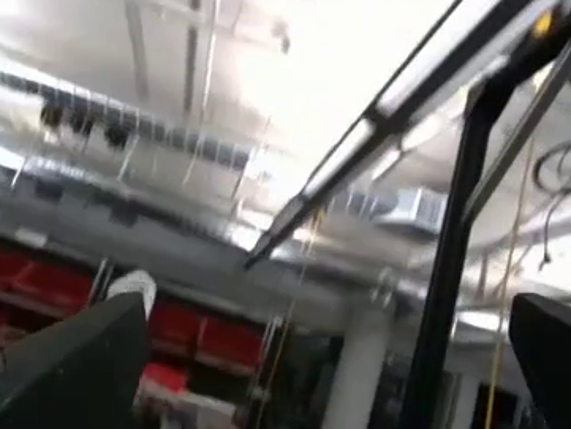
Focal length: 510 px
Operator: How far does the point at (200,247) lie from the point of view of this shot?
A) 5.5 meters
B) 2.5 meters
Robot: A) 5.5 meters
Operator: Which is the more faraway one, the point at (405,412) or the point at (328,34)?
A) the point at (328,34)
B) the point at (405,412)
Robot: A) the point at (328,34)
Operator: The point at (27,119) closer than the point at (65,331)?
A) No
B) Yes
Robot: A) No
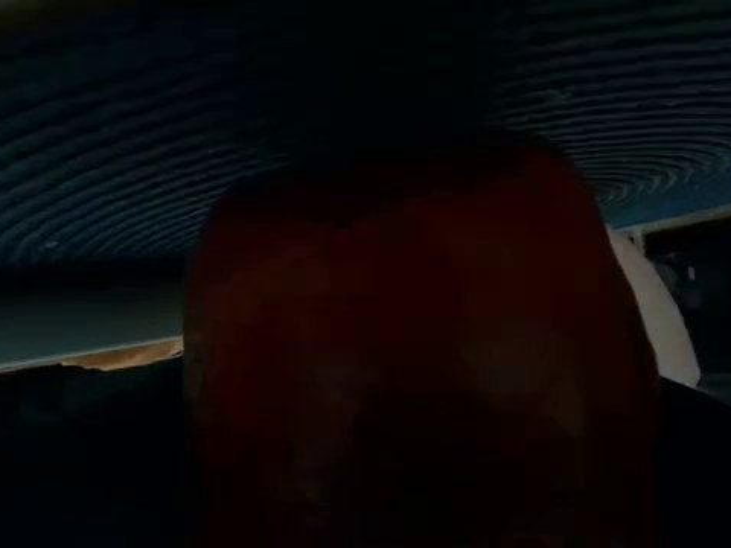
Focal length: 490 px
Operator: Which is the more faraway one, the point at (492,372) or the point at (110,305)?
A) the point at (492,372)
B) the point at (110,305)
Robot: B) the point at (110,305)
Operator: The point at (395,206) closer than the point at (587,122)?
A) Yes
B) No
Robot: A) Yes
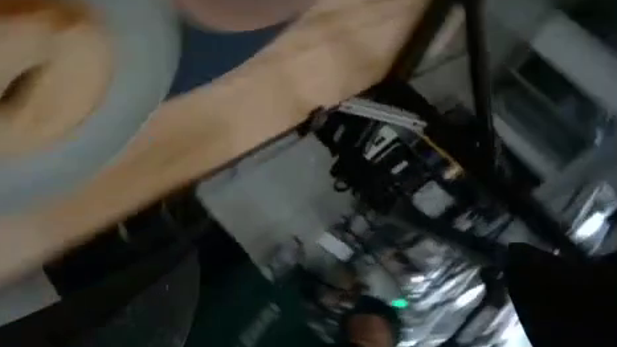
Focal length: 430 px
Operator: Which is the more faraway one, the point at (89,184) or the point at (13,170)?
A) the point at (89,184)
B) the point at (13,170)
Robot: A) the point at (89,184)
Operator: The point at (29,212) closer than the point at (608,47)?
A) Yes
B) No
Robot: A) Yes
